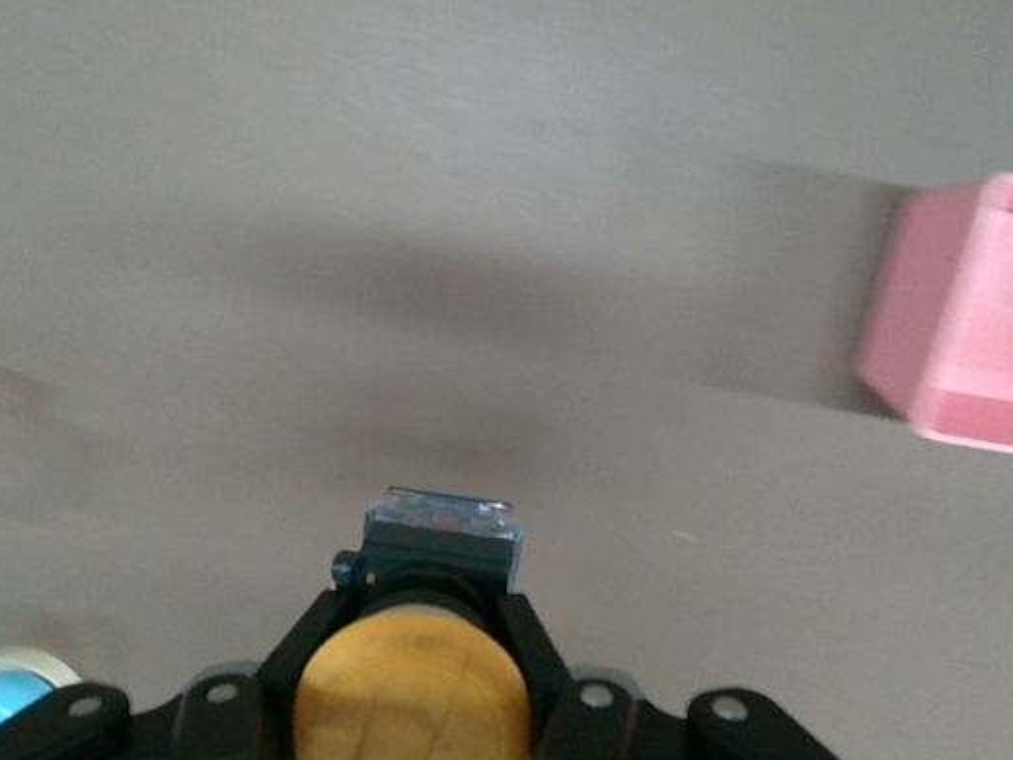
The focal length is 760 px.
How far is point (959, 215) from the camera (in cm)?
31.0
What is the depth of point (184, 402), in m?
0.375
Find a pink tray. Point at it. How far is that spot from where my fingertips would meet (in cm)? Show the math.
Where the fingertips would meet: pixel (428, 636), depth ≈ 16.4 cm
Pink tray: pixel (976, 349), depth ≈ 37.0 cm
Ahead = object depth - fingertip depth = 37.0 - 16.4 = 20.6 cm
Right of the fingertips ≈ 25.8 cm
Down from the fingertips ≈ -6.6 cm
Total distance = sqrt(ahead^2 + right^2 + down^2) = sqrt(20.6^2 + 25.8^2 + (-6.6)^2) = 33.7 cm
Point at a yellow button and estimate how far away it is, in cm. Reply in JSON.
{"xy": [410, 727], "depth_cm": 11.7}
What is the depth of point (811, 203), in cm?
35.4
